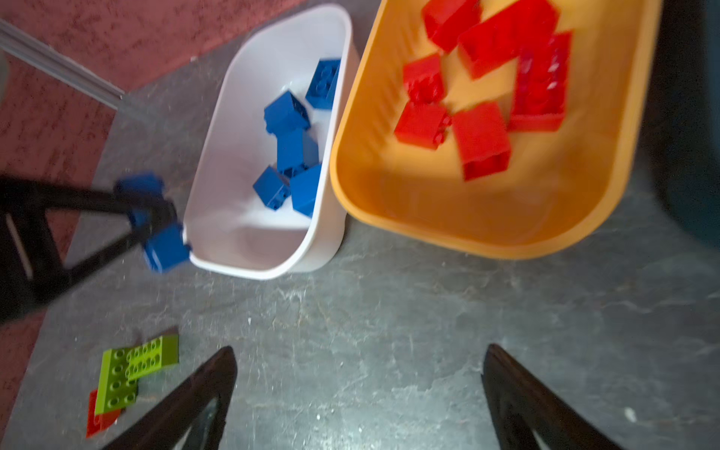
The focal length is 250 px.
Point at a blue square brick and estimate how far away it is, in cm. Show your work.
Pixel: (321, 91)
Opposite edges: (317, 108), (328, 59)
Span in the image = √((328 − 317)² + (108 − 59)²) = 50 px
Real span ≈ 5.4 cm
Depth = focal length × real span ÷ span in the image = 250 × 5.4 ÷ 50 = 27.0 cm
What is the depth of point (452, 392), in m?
0.18
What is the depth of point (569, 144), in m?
0.17
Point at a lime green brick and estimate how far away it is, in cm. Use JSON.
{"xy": [116, 388], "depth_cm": 30.1}
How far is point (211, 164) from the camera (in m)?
0.27
